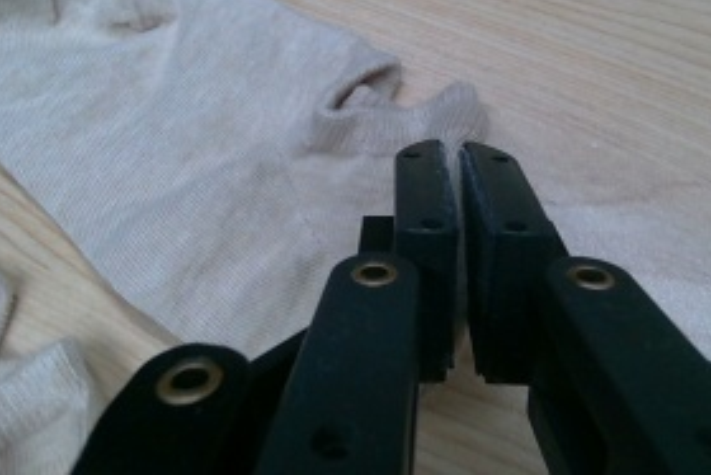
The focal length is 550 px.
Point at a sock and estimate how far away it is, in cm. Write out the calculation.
Location: (184, 113)
Opposite edges: (67, 231), (276, 2)
Span in the image = sqrt((276 - 67)^2 + (231 - 2)^2) = 310 px
Actual span ≈ 7.8 cm
Distance = focal length * actual span / span in the image = 550 * 7.8 / 310 = 13.8 cm
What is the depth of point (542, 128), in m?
0.137
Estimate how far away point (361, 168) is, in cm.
11.7
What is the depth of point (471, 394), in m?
0.109
